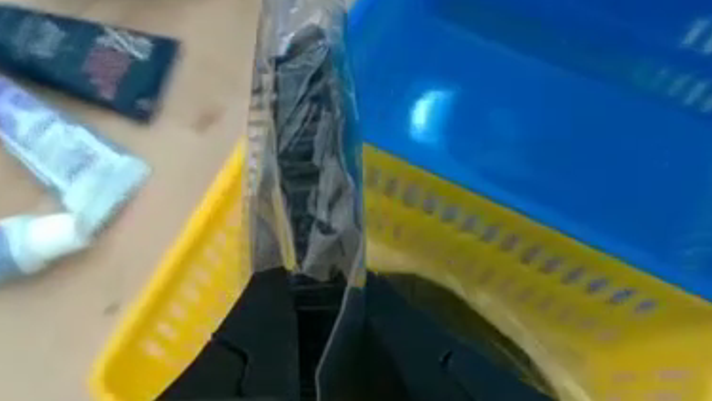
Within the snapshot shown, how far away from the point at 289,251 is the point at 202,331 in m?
0.14

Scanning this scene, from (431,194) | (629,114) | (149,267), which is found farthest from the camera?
(629,114)

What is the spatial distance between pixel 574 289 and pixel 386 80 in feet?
0.38

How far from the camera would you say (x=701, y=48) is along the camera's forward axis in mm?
250

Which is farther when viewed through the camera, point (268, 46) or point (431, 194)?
point (431, 194)

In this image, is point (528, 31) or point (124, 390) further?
point (528, 31)

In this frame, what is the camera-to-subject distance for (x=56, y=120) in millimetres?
248

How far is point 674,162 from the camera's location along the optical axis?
0.27 m

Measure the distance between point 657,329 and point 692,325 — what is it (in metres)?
0.01

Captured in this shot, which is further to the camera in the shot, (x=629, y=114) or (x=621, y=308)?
(x=629, y=114)

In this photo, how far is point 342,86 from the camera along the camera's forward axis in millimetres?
96

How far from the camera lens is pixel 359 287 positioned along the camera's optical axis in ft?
0.30

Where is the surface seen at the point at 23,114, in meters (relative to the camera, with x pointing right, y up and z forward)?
(-0.143, 0.037, 0.245)

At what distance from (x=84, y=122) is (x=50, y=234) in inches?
2.52

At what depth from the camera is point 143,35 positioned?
27.6 centimetres

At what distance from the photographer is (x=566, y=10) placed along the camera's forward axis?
263mm

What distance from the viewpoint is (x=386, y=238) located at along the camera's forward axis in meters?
0.24

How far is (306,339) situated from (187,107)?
0.21 metres

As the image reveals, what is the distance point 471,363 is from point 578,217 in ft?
0.65

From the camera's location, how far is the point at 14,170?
25.5 centimetres

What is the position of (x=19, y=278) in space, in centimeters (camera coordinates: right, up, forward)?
(-13.8, -3.2, 23.6)

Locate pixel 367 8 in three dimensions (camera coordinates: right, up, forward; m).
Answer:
(0.003, 0.070, 0.225)

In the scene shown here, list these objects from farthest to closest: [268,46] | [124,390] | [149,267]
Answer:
1. [149,267]
2. [124,390]
3. [268,46]
